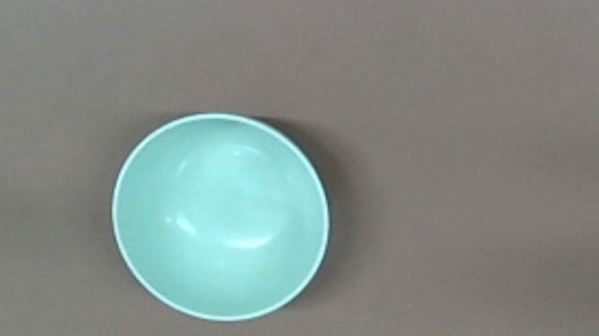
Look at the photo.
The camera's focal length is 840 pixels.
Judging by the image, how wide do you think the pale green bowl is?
~5.3 inches.
